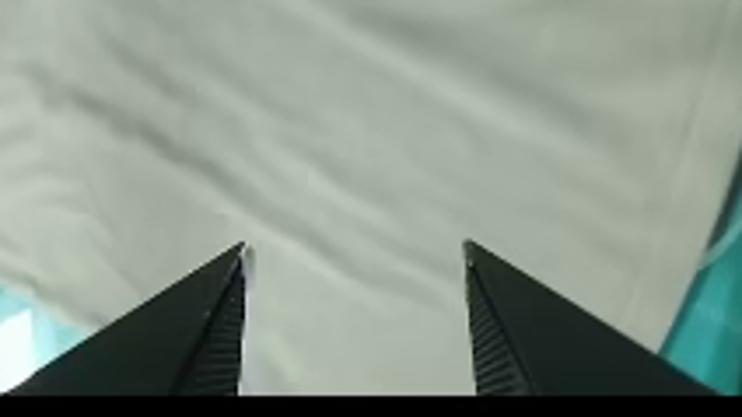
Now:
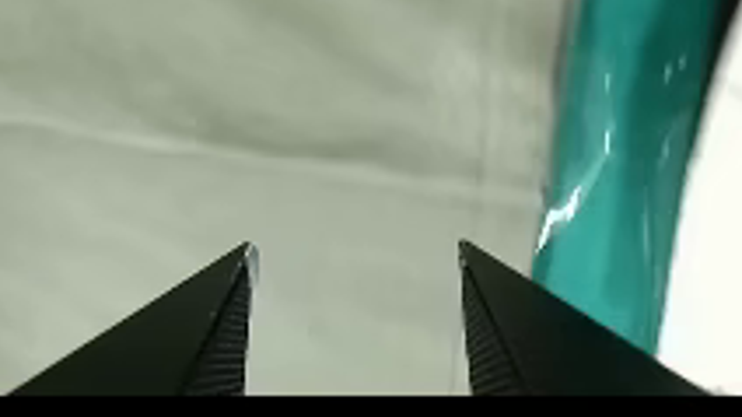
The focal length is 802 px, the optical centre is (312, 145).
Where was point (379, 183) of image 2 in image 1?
[518, 135]
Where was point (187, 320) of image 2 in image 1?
on the gripper
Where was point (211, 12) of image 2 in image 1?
out of view
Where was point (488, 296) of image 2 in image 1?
on the gripper
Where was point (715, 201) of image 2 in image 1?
out of view
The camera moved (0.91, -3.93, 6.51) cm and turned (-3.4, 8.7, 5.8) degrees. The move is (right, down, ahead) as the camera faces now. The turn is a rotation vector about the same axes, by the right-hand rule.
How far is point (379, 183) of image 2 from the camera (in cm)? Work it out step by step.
Match in image 1: (518, 135)
Lens distortion: small
Corrected for the turn = (518, 135) rotated by (3.4, -8.7, -5.8) degrees = (388, 74)
Parallax in y = 74 - 183 = -109 px
Pixels from centre = 74 - 145 = -71 px
Depth = (focal length * move down - pixels from centre * move ahead) / parallax = (802 * (-3.93) - (-71) * 6.51) / (-109) = (-3151.86 - (-462.21)) / (-109) = -2689.65 / (-109) = 24.7 cm
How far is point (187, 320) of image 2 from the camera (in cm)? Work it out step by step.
Match in image 1: it moves with the camera, so can't triangulate
Depth by eye: about 12.8 cm
